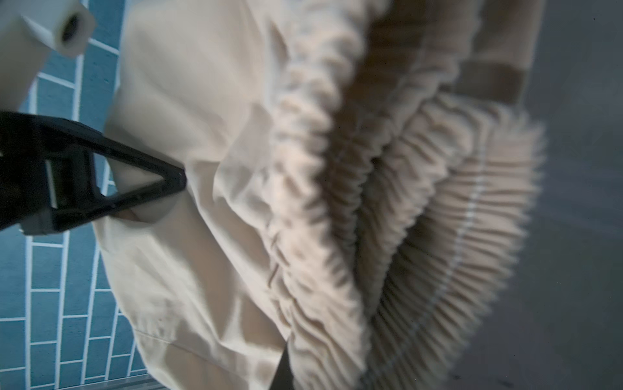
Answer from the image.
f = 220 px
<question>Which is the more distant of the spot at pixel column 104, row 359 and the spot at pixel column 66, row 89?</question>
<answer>Of the two, the spot at pixel column 104, row 359 and the spot at pixel column 66, row 89, the farther is the spot at pixel column 104, row 359.</answer>
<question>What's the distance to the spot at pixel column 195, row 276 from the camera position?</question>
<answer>The spot at pixel column 195, row 276 has a depth from the camera of 14.0 centimetres.</answer>
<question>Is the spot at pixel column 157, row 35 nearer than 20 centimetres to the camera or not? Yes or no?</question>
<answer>Yes.</answer>
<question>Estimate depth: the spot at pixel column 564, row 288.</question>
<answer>In camera coordinates, the spot at pixel column 564, row 288 has a depth of 6.9 centimetres.</answer>
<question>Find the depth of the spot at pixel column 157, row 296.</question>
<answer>The range from the camera to the spot at pixel column 157, row 296 is 15.9 centimetres.</answer>
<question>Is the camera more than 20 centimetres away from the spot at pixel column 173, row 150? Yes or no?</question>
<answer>No.</answer>
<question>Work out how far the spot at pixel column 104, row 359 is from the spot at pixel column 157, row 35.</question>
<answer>Measured point to point, the spot at pixel column 104, row 359 and the spot at pixel column 157, row 35 are 72.2 centimetres apart.</answer>
